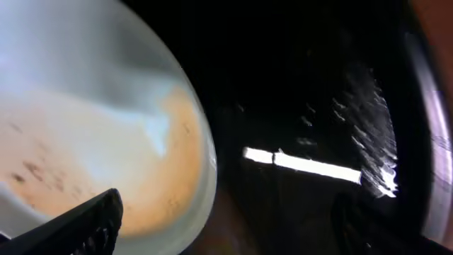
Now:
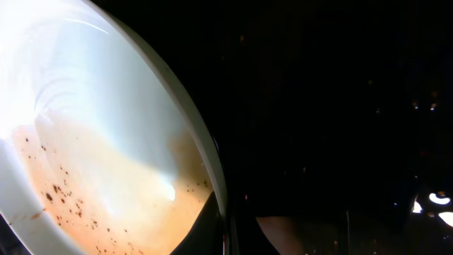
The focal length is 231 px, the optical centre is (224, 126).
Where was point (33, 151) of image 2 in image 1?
out of view
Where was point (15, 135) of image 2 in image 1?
out of view
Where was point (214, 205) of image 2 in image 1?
on the gripper
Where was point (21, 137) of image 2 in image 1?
out of view
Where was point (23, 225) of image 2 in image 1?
out of view
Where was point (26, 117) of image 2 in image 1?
out of view
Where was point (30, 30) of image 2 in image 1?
out of view
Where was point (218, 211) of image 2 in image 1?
on the gripper
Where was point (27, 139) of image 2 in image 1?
out of view
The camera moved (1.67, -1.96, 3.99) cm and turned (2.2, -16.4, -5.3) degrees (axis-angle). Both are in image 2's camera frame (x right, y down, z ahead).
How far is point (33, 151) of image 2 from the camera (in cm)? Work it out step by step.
Match in image 1: out of view, so can't triangulate
Depth: about 15.5 cm
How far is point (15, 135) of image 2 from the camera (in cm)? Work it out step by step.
Match in image 1: out of view, so can't triangulate
Depth: about 15.1 cm
